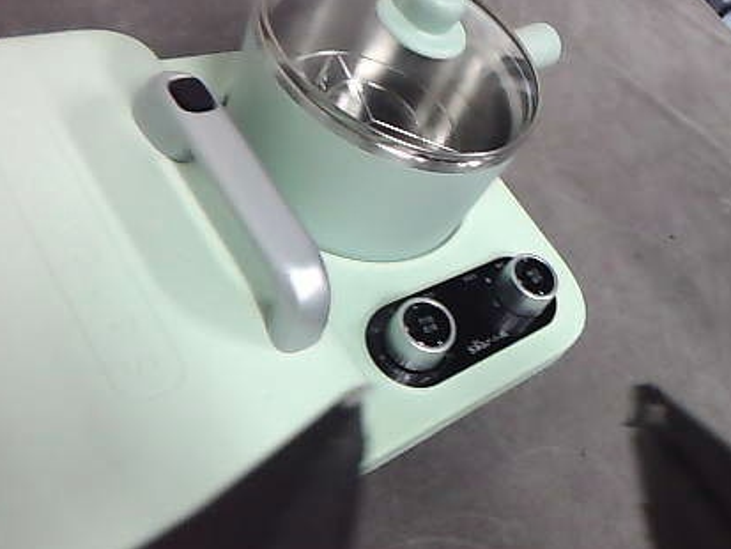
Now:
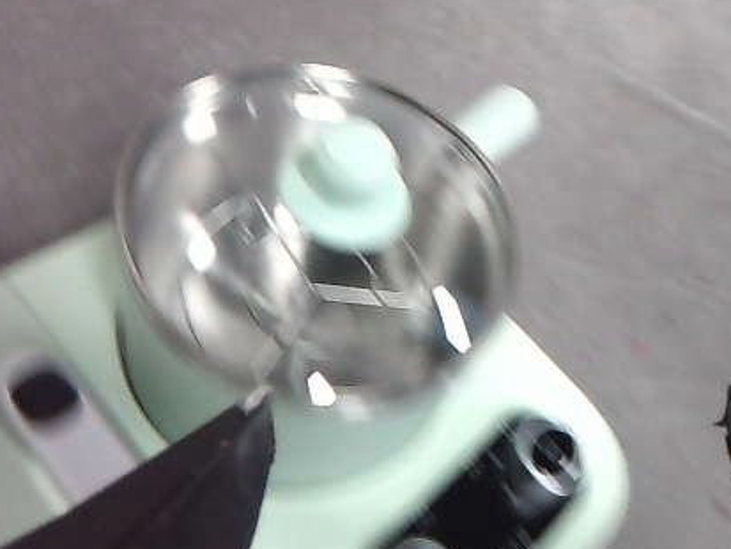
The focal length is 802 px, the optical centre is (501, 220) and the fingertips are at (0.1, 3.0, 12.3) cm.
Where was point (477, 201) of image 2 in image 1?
[511, 83]
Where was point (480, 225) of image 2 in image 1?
[510, 100]
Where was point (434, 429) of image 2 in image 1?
[440, 245]
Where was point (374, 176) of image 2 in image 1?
[454, 4]
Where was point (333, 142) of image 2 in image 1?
out of view
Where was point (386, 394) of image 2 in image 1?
[426, 153]
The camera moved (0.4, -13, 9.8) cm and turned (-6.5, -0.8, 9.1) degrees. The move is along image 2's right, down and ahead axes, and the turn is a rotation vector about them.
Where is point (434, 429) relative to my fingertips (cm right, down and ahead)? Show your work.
Match in image 1: (440, 245)
Lens distortion: small
With the camera's turn undone = (440, 245) rotated by (6.5, 0.8, -9.1) degrees = (449, 163)
Shift in y = 163 - 429 = -266 px
Pixels from centre = 163 - 220 = -57 px
Depth = (focal length · move down - pixels from centre · move ahead) / shift = (802 · (-13) - (-57) · 9.8) / (-266) = (-10426 - (-558.6)) / (-266) = -9867.4 / (-266) = 37.1 cm
Right of the camera = (x - centre x) · depth / focal length = (434 - 501) · 37.1 / 802 = -3.1 cm
Down from the camera = (y - centre y) · depth / focal length = (429 - 220) · 37.1 / 802 = 9.7 cm
Offset = (right, down, depth) - fingertips = (-3.1, 9.7, 37.1) - (0.1, 3.0, 12.3) = (-3.2, 6.7, 24.8) cm
Between the fingers? no
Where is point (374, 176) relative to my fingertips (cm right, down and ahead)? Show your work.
Match in image 1: (454, 4)
Lens distortion: small
With the camera's turn undone = (454, 4) rotated by (6.5, 0.8, -9.1) degrees = (421, -87)
Shift in y = -87 - 176 = -263 px
Pixels from centre = -87 - 220 = -307 px
Depth = (focal length · move down - pixels from centre · move ahead) / shift = (802 · (-13) - (-307) · 9.8) / (-263) = (-10426 - (-3008.6)) / (-263) = -7417.4 / (-263) = 28.2 cm
Right of the camera = (x - centre x) · depth / focal length = (374 - 501) · 28.2 / 802 = -4.5 cm
Down from the camera = (y - centre y) · depth / focal length = (176 - 220) · 28.2 / 802 = -1.5 cm
Offset = (right, down, depth) - fingertips = (-4.5, -1.5, 28.2) - (0.1, 3.0, 12.3) = (-4.6, -4.5, 15.9) cm
Between the fingers? no
